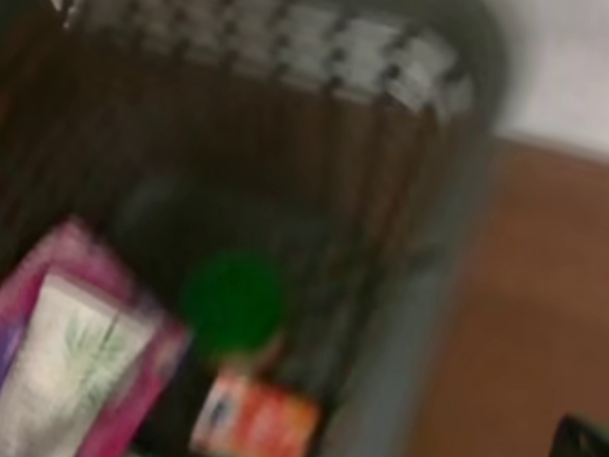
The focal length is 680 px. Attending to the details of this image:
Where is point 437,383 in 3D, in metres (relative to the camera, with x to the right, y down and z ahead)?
(0.100, 0.119, 0.537)

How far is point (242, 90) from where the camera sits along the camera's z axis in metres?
0.453

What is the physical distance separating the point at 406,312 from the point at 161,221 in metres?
0.345

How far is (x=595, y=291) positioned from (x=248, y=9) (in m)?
0.365

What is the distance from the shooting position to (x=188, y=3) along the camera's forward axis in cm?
39.6

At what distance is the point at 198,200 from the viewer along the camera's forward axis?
0.579 metres

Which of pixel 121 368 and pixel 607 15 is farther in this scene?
pixel 607 15

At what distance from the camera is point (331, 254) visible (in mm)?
548

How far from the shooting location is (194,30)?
41.6 centimetres

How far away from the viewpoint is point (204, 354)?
1.495ft

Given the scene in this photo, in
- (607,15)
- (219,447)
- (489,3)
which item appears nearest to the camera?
(489,3)

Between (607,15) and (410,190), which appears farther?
(607,15)

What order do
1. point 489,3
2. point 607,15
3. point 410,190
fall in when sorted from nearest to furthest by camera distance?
1. point 489,3
2. point 410,190
3. point 607,15

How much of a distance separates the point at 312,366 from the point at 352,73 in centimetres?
22.3

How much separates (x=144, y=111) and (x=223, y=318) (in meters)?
0.179

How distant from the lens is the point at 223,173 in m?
0.561

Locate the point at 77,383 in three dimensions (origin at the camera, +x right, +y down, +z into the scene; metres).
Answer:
(-0.141, 0.096, 0.404)

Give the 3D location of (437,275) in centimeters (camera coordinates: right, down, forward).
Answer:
(5.0, 1.8, 27.1)

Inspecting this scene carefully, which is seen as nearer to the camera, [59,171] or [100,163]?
[59,171]

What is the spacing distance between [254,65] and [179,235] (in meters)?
0.192

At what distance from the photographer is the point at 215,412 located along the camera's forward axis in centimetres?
46.8

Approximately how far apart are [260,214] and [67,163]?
6.58 inches

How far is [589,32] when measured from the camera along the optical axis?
20.13 inches
